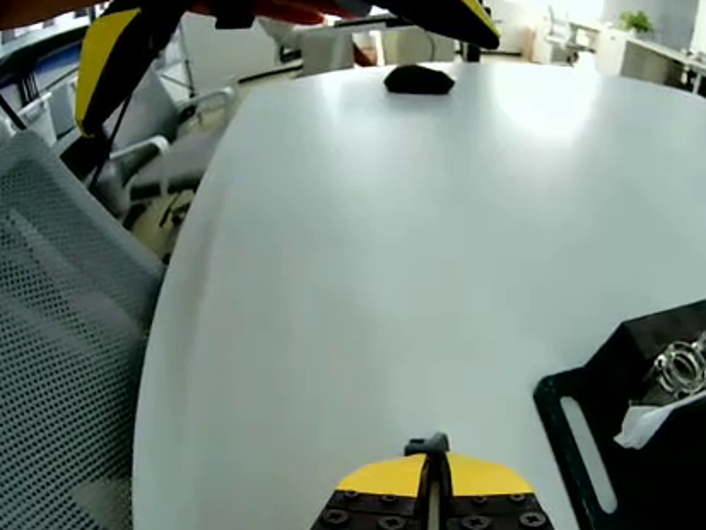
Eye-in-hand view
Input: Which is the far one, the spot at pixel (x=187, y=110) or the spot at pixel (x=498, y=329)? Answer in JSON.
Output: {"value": "spot at pixel (x=187, y=110)"}
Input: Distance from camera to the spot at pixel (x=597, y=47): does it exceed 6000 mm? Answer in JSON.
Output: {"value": false}
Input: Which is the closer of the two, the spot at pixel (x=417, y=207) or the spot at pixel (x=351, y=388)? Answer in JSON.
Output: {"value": "spot at pixel (x=351, y=388)"}
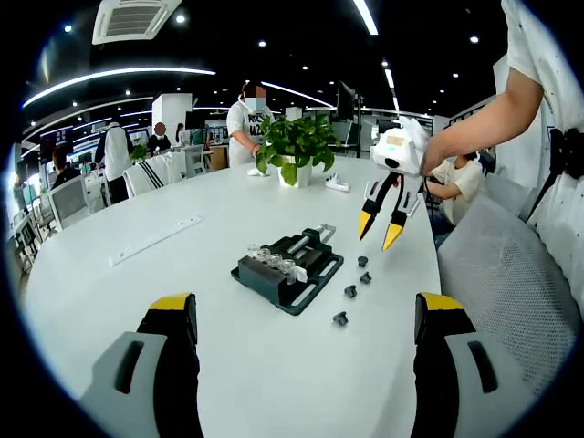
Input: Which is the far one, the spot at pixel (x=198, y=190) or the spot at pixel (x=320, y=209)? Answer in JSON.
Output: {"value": "spot at pixel (x=198, y=190)"}
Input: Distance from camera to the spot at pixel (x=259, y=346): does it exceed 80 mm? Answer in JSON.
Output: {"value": true}
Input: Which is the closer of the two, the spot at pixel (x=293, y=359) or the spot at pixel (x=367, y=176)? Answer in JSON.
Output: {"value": "spot at pixel (x=293, y=359)"}
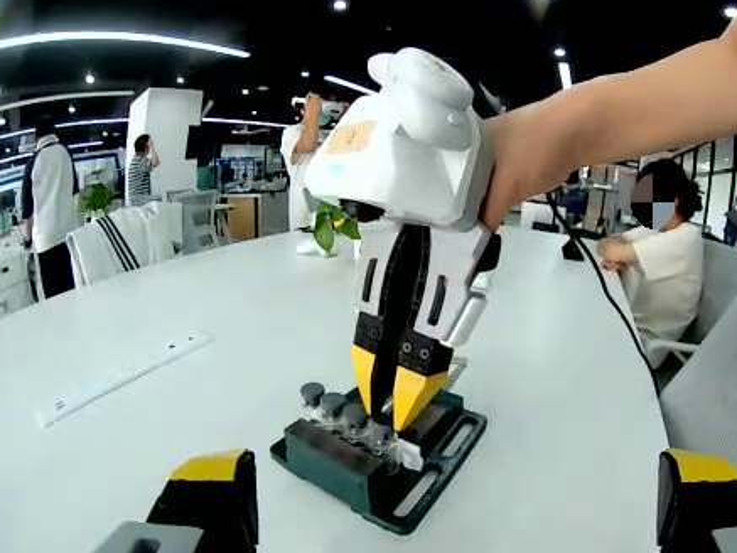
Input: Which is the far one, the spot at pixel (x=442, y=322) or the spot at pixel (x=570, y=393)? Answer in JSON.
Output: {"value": "spot at pixel (x=570, y=393)"}
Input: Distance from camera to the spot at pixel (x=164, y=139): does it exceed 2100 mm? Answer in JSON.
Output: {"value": true}
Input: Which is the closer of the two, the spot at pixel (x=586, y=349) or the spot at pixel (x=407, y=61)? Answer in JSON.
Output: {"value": "spot at pixel (x=407, y=61)"}
